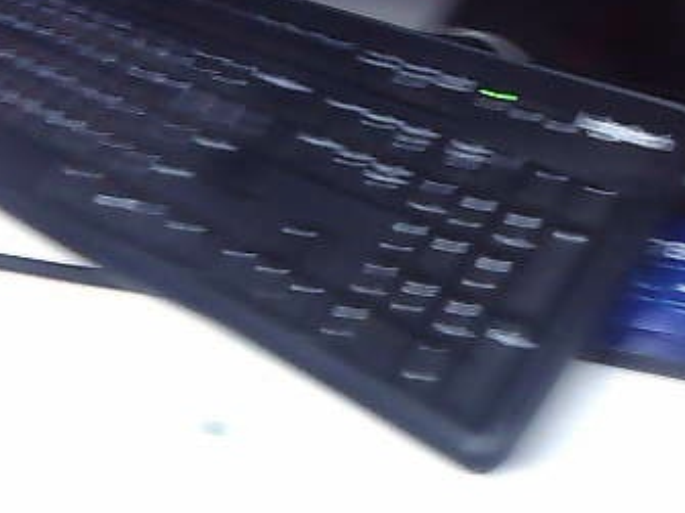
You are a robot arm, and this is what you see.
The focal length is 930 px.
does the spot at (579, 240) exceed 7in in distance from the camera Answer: yes
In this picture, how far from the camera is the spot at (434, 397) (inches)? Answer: 12.0in
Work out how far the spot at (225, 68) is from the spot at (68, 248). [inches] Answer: 4.3in
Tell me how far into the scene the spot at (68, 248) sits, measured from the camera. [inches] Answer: 17.0in
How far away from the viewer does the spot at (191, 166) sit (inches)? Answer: 16.3in
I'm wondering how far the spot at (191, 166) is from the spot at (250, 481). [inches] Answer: 5.6in
